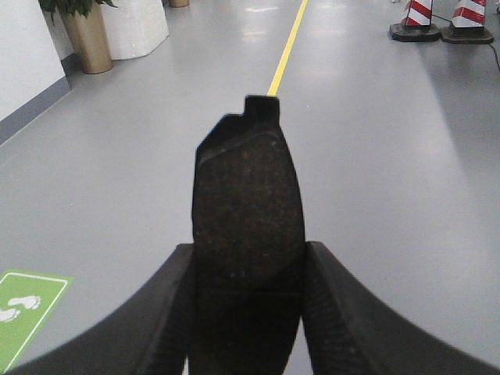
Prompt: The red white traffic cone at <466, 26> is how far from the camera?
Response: roughly 310.4 centimeters

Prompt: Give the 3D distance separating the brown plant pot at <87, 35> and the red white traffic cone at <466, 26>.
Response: roughly 296.5 centimeters

